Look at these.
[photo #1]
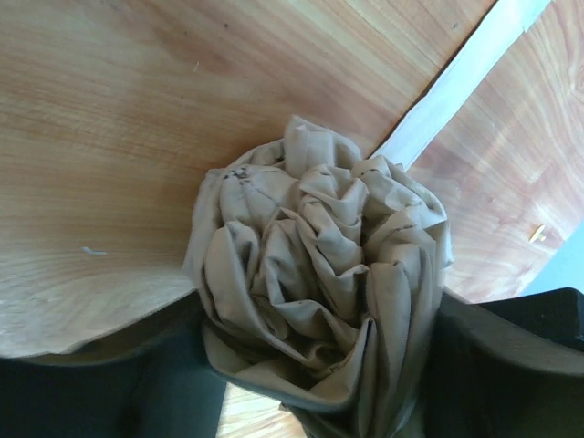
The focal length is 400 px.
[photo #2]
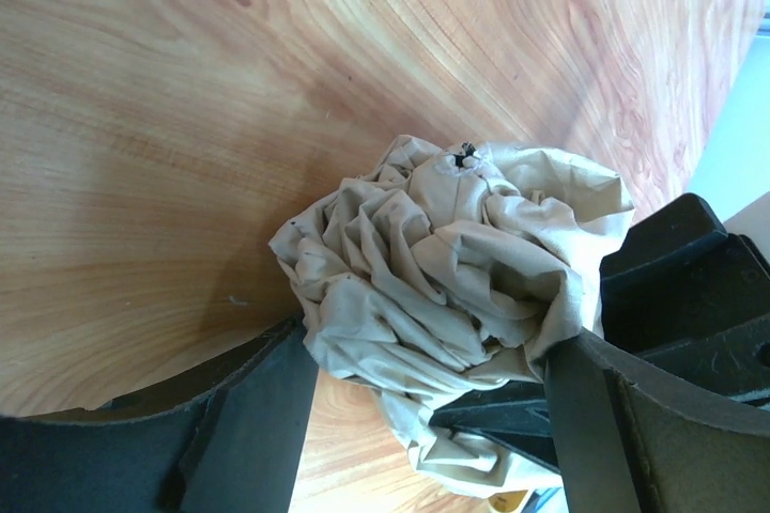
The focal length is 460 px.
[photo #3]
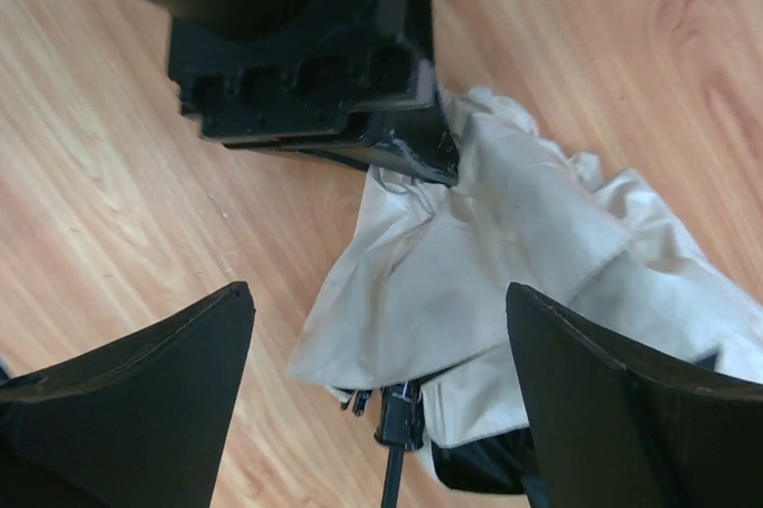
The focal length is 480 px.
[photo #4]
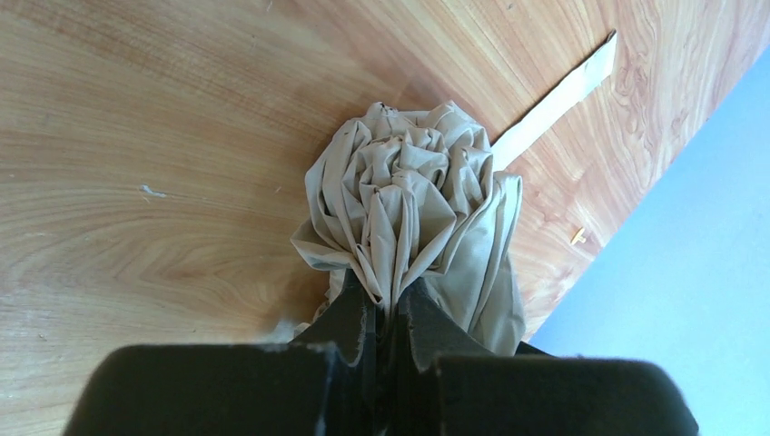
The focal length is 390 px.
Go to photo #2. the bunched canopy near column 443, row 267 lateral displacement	right: 0.004 m
